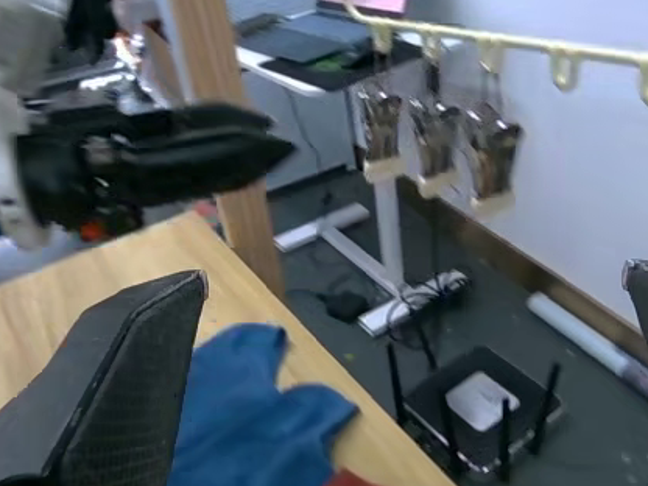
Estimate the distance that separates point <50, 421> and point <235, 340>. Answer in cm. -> 42.1 cm.
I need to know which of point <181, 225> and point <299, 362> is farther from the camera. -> Point <181, 225>.
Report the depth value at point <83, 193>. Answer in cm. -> 26.0 cm.
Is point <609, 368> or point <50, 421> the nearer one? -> Point <50, 421>.
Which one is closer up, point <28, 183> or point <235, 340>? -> Point <28, 183>.
